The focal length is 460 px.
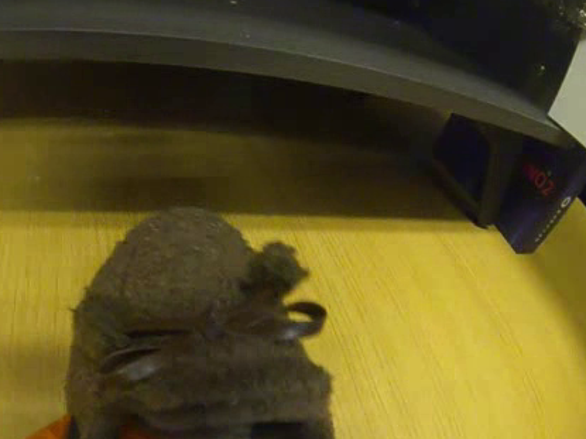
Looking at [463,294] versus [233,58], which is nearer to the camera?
[233,58]

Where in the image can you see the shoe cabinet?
(177,7)

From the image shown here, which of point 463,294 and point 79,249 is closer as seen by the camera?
point 79,249

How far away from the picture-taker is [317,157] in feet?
1.277

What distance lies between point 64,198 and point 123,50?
12.2cm

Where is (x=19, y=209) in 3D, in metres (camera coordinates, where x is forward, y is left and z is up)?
(0.223, 0.155, 0.008)

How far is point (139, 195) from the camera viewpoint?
0.884 feet

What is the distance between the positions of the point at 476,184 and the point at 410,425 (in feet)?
0.955

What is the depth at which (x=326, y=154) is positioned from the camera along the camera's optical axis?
399 mm

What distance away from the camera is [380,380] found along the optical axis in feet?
0.761

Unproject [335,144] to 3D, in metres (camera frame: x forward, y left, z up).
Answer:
(0.423, -0.043, 0.077)

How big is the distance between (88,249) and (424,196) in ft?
1.015

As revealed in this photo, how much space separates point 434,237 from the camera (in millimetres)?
369

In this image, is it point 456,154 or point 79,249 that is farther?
point 456,154

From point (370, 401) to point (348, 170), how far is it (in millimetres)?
230

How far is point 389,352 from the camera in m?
0.250

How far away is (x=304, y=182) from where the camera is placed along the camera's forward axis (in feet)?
1.144

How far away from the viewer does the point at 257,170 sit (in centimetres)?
33.9
